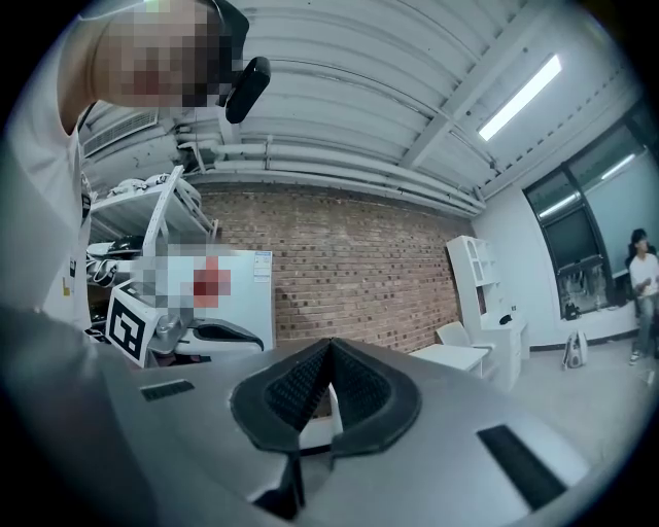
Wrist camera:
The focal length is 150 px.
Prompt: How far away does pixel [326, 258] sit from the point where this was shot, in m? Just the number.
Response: 1.36

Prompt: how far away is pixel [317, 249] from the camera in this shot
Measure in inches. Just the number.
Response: 54

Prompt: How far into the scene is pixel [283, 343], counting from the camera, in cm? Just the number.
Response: 105

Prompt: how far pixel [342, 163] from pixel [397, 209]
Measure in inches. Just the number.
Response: 35

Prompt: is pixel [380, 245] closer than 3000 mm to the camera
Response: Yes.

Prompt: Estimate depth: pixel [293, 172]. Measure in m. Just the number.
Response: 1.34

